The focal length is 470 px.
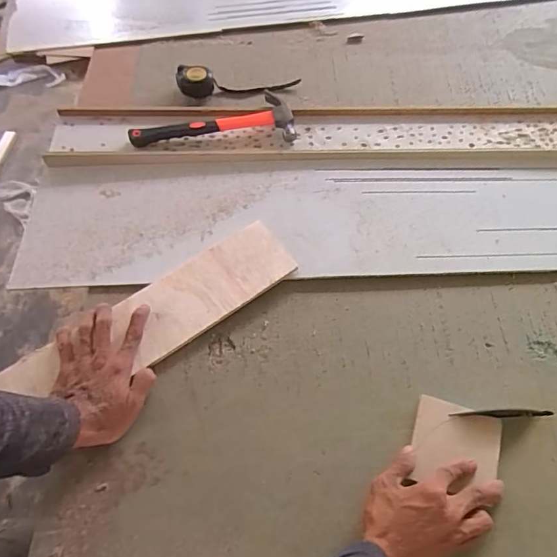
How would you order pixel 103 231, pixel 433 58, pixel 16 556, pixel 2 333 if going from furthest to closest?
pixel 2 333 > pixel 433 58 > pixel 103 231 > pixel 16 556

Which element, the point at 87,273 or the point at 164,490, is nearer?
the point at 164,490

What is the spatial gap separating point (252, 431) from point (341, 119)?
0.53 meters

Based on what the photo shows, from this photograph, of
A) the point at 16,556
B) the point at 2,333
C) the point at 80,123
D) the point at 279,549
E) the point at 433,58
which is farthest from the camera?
the point at 2,333

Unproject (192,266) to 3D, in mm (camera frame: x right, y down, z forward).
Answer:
(-117, -17, 668)

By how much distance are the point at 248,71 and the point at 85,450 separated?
693mm

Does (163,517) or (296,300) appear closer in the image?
(163,517)

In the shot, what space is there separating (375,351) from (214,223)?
0.990ft

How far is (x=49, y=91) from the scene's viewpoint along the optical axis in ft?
6.60

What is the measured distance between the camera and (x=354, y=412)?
57.3 centimetres

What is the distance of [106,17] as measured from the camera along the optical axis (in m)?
0.95

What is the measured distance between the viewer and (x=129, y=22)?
955mm

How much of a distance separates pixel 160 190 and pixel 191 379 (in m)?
0.31

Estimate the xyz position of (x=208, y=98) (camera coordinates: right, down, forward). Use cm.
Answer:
(-11.9, -31.6, 83.0)

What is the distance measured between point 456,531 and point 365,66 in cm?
79.3

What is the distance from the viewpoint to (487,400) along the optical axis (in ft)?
1.87

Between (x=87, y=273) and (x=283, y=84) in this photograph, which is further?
(x=283, y=84)

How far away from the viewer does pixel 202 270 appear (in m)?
0.67

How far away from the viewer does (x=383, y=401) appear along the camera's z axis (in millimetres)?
578

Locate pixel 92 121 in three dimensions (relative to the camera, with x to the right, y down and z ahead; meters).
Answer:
(-0.305, -0.262, 0.808)

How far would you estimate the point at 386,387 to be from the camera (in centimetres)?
58.7

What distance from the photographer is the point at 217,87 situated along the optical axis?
86.6 cm

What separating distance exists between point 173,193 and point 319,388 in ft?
1.23
